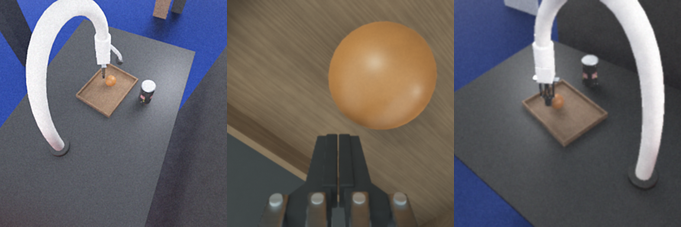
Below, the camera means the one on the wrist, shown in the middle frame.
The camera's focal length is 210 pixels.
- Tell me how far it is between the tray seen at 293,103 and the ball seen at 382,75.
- Roughly 3.4in
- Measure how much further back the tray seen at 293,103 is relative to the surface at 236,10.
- Roughly 1.1in
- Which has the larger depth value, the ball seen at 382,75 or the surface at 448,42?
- The surface at 448,42
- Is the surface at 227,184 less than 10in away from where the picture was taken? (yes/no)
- Yes
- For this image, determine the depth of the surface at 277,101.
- Roughly 6.0in
